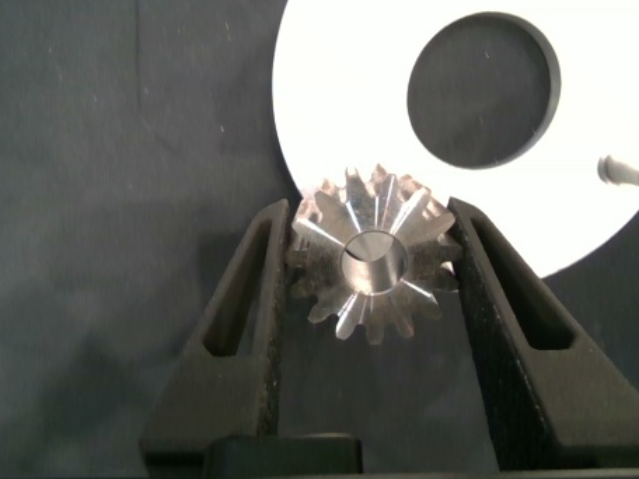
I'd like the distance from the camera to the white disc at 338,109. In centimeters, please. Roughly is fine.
around 15 centimeters
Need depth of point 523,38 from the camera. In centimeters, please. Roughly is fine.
around 14 centimeters
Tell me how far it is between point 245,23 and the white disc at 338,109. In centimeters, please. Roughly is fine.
around 4 centimeters
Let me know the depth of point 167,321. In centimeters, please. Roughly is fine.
around 18 centimeters
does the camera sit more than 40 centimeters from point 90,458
no
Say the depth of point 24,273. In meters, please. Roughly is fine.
around 0.18 meters
